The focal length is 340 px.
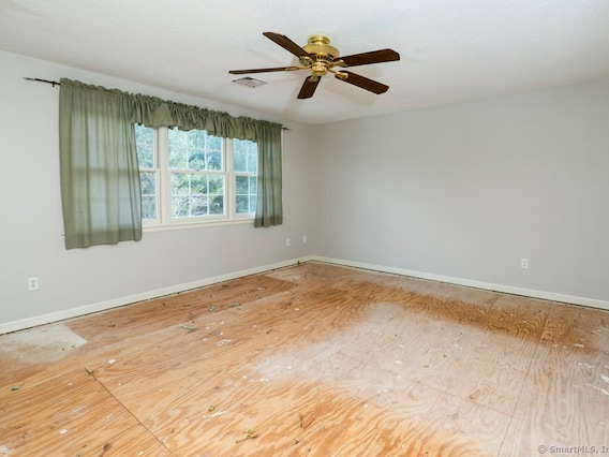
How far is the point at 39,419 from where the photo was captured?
1.95m

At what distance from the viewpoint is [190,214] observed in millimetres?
4569

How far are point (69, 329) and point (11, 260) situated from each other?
81 cm

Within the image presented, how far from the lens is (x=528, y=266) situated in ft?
13.9

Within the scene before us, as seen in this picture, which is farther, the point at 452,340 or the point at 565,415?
the point at 452,340

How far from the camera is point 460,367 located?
253cm

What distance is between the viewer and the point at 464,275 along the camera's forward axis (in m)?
4.74

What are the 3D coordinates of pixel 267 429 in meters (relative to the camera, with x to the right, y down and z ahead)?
(-0.20, 1.10, 1.87)

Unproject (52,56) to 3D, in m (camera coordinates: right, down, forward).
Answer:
(-2.30, -1.57, 3.14)

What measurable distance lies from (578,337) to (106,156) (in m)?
4.88

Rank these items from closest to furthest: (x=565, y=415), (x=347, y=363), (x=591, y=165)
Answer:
1. (x=565, y=415)
2. (x=347, y=363)
3. (x=591, y=165)

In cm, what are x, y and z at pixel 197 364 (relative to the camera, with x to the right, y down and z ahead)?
(-80, 102, 258)

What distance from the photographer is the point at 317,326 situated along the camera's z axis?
10.8 feet

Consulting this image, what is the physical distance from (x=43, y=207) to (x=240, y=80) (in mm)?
2327

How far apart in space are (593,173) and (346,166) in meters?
3.28

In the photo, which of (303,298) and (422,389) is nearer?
(422,389)

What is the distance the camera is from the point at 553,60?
310 centimetres

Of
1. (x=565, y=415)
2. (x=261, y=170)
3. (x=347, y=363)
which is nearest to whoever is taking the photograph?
(x=565, y=415)

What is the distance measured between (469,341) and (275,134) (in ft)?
13.0

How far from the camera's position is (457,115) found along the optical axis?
183 inches

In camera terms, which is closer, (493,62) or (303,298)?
(493,62)

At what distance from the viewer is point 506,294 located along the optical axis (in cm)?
434

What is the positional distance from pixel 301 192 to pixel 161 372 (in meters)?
4.15
